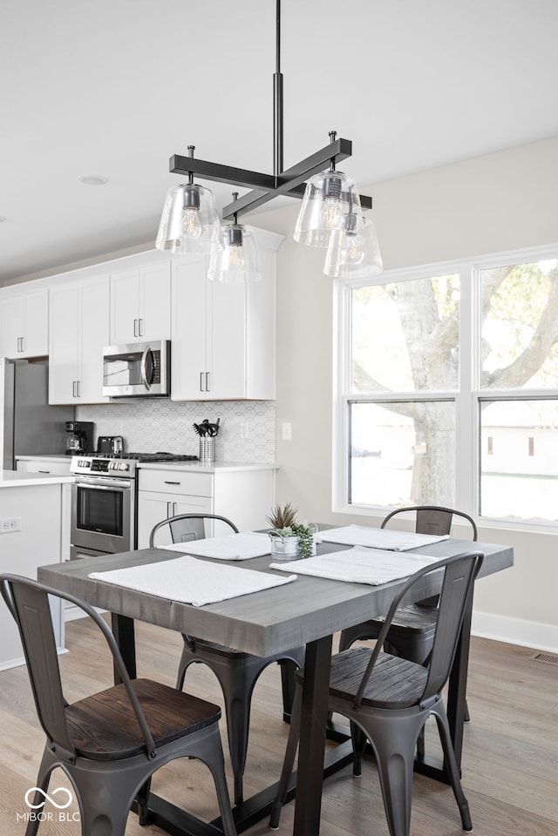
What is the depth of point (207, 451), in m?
5.21
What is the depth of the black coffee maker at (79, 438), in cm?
641.4
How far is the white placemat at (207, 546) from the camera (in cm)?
243.4
